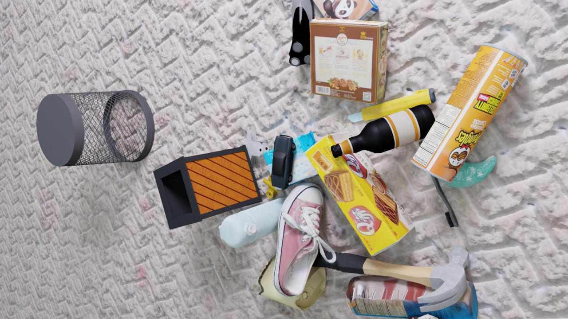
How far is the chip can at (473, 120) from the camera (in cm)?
65.7
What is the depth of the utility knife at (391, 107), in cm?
77.3
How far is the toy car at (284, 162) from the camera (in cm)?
83.9
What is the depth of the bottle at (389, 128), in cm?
72.1
